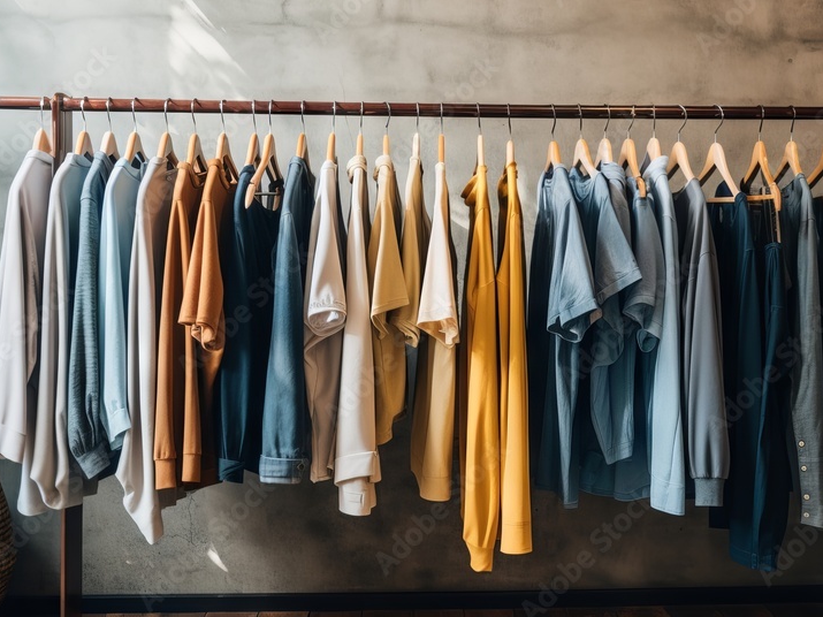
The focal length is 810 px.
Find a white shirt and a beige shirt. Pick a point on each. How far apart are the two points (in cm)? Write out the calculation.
White shirt: pixel (146, 348), depth: about 153.6 cm
Beige shirt: pixel (358, 363), depth: about 157.1 cm
Offset across the image: about 39.6 cm
Depth offset = 157.1 - 153.6 = 3.5 cm
Total distance = sqrt(offset across the image^2 + depth offset^2) = sqrt(39.6^2 + 3.5^2) = 39.8 cm
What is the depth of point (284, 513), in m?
2.24
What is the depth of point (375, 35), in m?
2.23
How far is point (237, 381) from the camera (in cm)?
155.7
